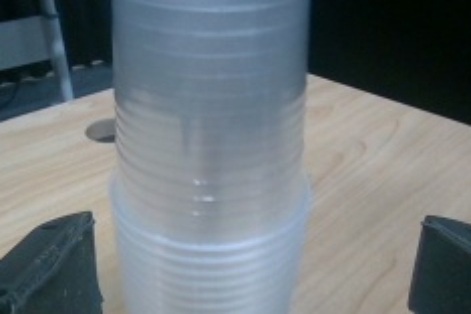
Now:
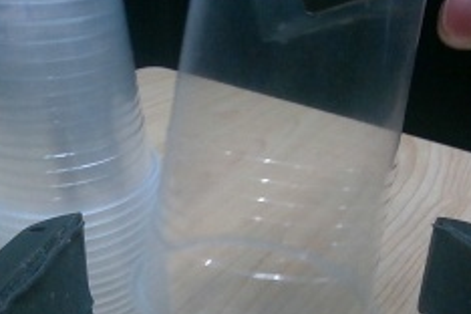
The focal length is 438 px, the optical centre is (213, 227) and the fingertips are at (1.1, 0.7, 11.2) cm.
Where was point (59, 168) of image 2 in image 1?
[206, 194]
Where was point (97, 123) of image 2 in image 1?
[255, 152]
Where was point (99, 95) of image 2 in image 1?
[263, 120]
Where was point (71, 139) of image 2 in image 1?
[224, 167]
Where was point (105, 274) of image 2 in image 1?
[237, 308]
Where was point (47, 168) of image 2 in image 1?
[193, 193]
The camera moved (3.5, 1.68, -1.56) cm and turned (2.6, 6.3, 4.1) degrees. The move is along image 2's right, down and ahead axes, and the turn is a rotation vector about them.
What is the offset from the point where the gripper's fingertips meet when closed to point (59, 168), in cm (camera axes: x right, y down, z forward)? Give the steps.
Match in image 1: (206, 194)
Lens distortion: small
Without the rotation = (206, 194) rotated by (-2.6, -6.3, -4.1) degrees = (156, 216)
Parallax in x = 156 - 59 = 97 px
Pixels from centre = 156 - 213 = -57 px
Depth = (focal length * move right - pixels from centre * move ahead) / parallax = (438 * 3.5 - (-57) * (-1.56)) / 97 = (1533 - 88.92) / 97 = 1444.08 / 97 = 14.9 cm
Right of the camera = (x - centre x) * depth / focal length = (59 - 213) * 14.9 / 438 = -5.2 cm
Down from the camera = (y - centre y) * depth / focal length = (168 - 227) * 14.9 / 438 = -2.0 cm
Offset = (right, down, depth) - fingertips = (-5.2, -2.0, 14.9) - (1.1, 0.7, 11.2) = (-6.3, -2.7, 3.7) cm
If I closed now, would that point be between the fingertips? no
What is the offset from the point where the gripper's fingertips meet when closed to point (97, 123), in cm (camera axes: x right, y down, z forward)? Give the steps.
Match in image 1: (255, 152)
Lens distortion: small
Without the rotation = (255, 152) rotated by (-2.6, -6.3, -4.1) degrees = (202, 172)
Parallax in x = 202 - 97 = 105 px
Pixels from centre = 202 - 213 = -11 px
Depth = (focal length * move right - pixels from centre * move ahead) / parallax = (438 * 3.5 - (-11) * (-1.56)) / 105 = (1533 - 17.16) / 105 = 1515.84 / 105 = 14.4 cm
Right of the camera = (x - centre x) * depth / focal length = (97 - 213) * 14.4 / 438 = -3.8 cm
Down from the camera = (y - centre y) * depth / focal length = (123 - 227) * 14.4 / 438 = -3.4 cm
Offset = (right, down, depth) - fingertips = (-3.8, -3.4, 14.4) - (1.1, 0.7, 11.2) = (-4.9, -4.1, 3.2) cm
If I closed now, would that point be between the fingertips? no
